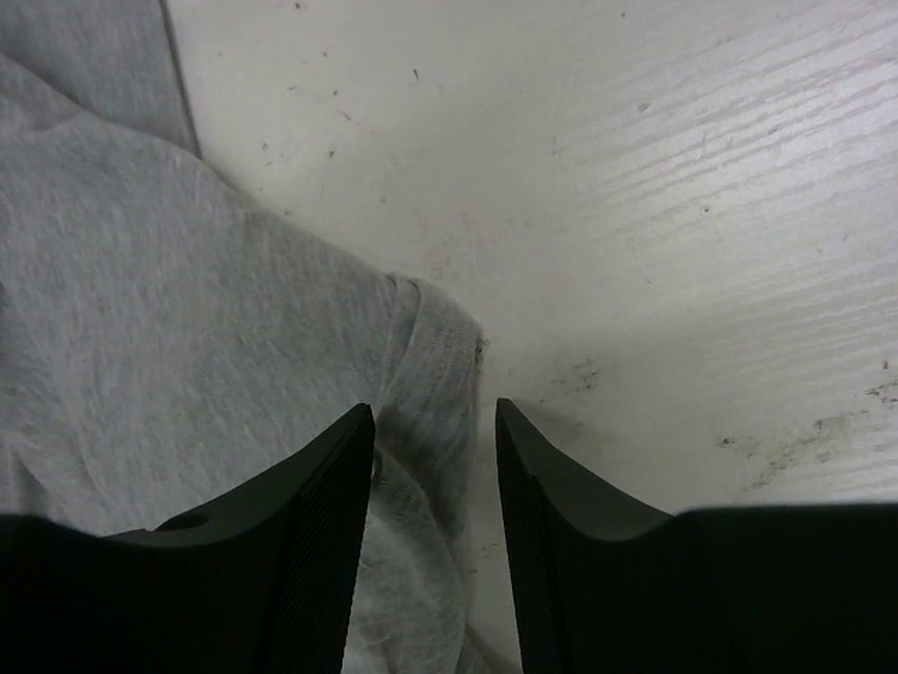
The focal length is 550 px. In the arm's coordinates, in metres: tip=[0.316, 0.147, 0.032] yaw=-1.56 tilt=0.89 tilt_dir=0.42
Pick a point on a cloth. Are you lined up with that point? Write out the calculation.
Cloth: at (185, 336)
Spot straight below the gripper: (448, 407)
Offset right in the image ≈ -0.102 m
Offset up in the image ≈ 0.020 m
Image right, in the arm's axes = (cos(yaw), sin(yaw)) = (cos(-1.56), sin(-1.56)) = (0.011, -1.000)
Image up, in the arm's axes = (-sin(yaw), cos(yaw)) = (1.000, 0.011)
Move = offset right * image right + offset up * image up = -0.102 * (0.011, -1.000) + 0.020 * (1.000, 0.011) = (0.019, 0.102) m
New position = tip + move = (0.316, 0.147) + (0.019, 0.102) = (0.335, 0.249) m
Length of the move = sqrt(0.019^2 + 0.102^2) = 0.104 m
Lined up (within 0.02 m)? 0.104 >= 0.02, so no
